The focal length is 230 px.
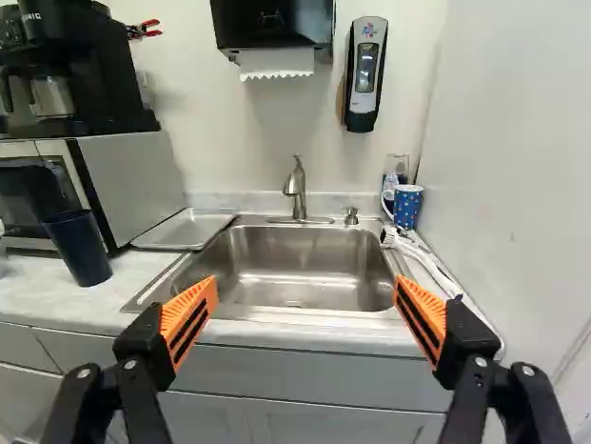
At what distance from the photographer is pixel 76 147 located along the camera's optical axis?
53.7 cm

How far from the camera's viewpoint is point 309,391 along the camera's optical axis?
0.433 meters

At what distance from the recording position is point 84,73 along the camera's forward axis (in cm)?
61.5

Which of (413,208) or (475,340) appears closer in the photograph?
(475,340)

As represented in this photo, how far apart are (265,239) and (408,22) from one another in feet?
2.697

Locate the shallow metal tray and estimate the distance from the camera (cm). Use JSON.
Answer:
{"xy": [188, 231], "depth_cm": 81.4}

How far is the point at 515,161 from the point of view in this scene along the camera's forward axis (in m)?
0.362

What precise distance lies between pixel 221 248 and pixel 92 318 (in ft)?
1.223

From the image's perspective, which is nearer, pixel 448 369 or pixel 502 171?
pixel 448 369

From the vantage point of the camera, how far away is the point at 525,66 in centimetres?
34.5

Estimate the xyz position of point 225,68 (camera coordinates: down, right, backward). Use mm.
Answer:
(-527, -241, -803)

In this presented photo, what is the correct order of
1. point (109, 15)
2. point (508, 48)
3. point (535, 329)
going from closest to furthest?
point (535, 329), point (508, 48), point (109, 15)

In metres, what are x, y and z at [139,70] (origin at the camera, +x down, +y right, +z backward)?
(-0.541, -0.557, -0.836)

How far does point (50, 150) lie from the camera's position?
0.523 metres

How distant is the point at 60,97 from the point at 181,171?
39.4 cm

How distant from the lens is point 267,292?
806mm

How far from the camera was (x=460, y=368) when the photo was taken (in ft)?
0.335

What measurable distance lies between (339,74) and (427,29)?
282mm

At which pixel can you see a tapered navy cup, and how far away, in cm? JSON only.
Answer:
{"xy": [78, 251], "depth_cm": 50.7}
